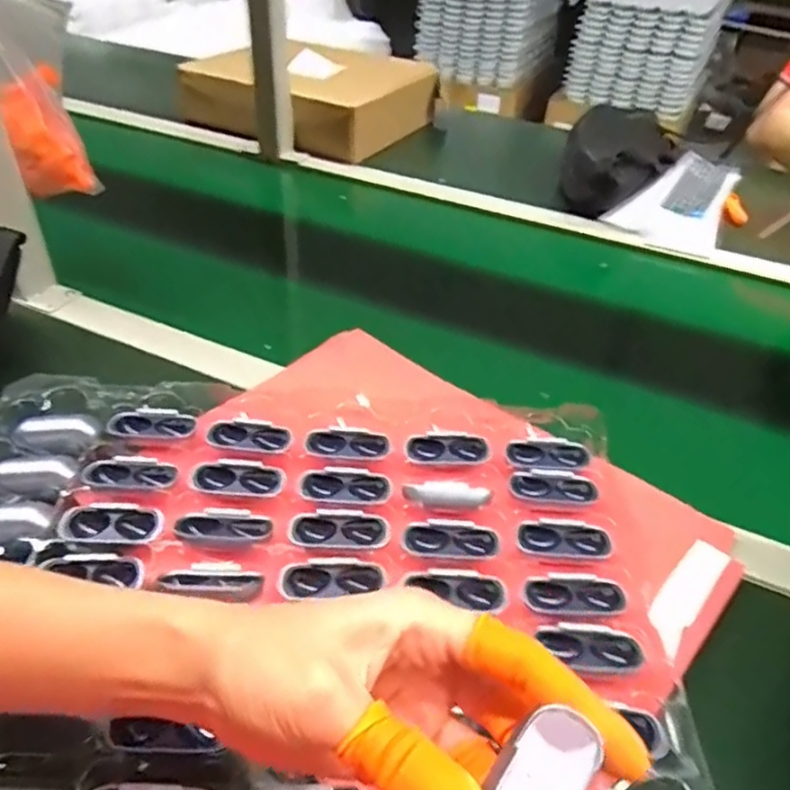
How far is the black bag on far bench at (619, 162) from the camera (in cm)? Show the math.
Edges: (559, 191), (657, 119)
Real size: about 17.2 cm
Size in pixels = sqrt((657 - 559)^2 + (191 - 119)^2) = 122 px
Focal length: about 650 px
Distance = focal length * real size / size in pixels = 650 * 17.2 / 122 = 91.6 cm
